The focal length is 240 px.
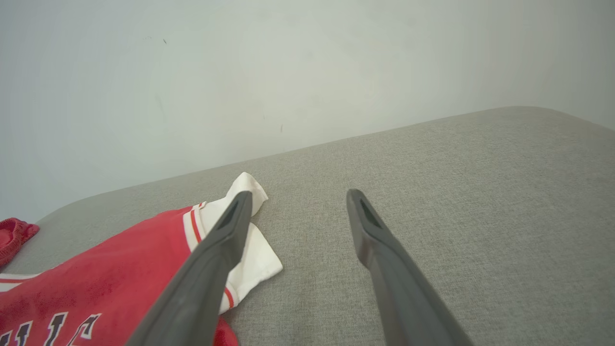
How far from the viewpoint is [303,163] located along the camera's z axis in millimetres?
359

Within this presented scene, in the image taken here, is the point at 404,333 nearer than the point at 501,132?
Yes

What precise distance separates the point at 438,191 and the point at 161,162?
0.68 m

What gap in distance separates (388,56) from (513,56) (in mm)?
258

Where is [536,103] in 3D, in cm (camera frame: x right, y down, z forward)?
(51.0, -19.9, 50.2)

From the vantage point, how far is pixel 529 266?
6.02 inches

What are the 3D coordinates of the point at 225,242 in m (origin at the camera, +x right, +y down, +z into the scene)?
(-0.030, 0.018, 0.082)

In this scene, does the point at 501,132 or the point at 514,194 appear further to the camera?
the point at 501,132

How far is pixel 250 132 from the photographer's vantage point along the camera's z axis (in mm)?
578

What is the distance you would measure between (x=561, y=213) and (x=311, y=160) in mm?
279

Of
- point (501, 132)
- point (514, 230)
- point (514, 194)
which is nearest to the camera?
point (514, 230)

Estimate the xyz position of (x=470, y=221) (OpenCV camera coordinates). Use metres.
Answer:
(0.134, 0.025, 0.192)

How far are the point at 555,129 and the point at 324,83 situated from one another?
0.40m

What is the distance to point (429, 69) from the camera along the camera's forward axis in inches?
19.09

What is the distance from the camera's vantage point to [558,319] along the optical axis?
0.415 ft

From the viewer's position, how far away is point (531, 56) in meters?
0.46

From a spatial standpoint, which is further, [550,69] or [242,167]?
[550,69]

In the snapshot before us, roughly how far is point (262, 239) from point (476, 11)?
0.57 meters

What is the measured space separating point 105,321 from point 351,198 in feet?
0.65

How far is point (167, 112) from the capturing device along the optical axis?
0.56 metres

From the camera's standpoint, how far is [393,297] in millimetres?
65

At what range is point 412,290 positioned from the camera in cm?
6.5

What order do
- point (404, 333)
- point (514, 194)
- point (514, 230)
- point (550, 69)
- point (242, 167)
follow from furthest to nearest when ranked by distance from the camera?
1. point (550, 69)
2. point (242, 167)
3. point (514, 194)
4. point (514, 230)
5. point (404, 333)
